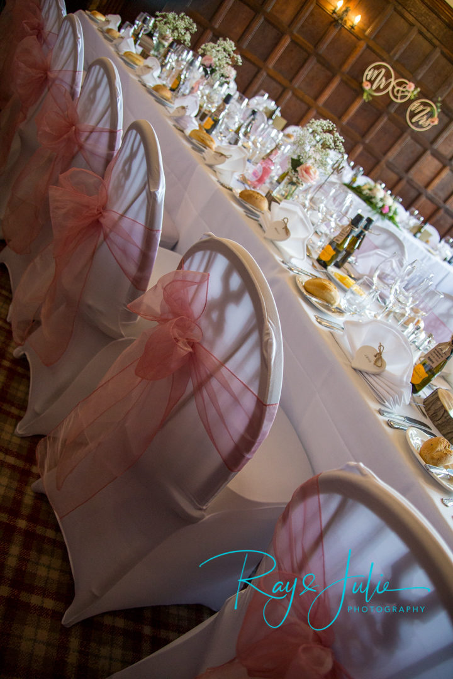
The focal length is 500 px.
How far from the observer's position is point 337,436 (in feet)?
4.33

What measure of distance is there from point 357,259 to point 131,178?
6.11ft

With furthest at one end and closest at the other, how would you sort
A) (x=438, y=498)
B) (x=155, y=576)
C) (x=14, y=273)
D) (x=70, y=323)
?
1. (x=14, y=273)
2. (x=70, y=323)
3. (x=155, y=576)
4. (x=438, y=498)

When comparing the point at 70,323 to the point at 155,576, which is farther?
the point at 70,323

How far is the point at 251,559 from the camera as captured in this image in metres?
1.29

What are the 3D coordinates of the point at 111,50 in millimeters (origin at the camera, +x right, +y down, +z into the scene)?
(-843, -2111, 3645)

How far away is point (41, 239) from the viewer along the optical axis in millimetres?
2047

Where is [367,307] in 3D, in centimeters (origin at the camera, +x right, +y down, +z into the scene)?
(52, -12, 185)

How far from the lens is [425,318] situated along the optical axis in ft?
7.46

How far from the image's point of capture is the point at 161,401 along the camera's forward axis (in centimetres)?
103

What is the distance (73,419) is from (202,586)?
569 mm

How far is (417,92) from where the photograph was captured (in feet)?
21.7

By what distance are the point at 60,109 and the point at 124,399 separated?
1168 millimetres

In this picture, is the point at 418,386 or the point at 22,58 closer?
the point at 418,386

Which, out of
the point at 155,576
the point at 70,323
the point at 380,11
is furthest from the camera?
the point at 380,11

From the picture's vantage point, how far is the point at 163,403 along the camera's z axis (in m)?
1.02

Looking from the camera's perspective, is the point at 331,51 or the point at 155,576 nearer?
the point at 155,576

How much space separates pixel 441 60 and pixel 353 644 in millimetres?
7682

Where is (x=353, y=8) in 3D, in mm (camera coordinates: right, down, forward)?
(1585, -4142, 6242)

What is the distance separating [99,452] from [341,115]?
686 centimetres

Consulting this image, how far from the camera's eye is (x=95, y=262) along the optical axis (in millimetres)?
1376

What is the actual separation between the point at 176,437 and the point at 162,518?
0.74 ft

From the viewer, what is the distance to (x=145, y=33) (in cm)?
474
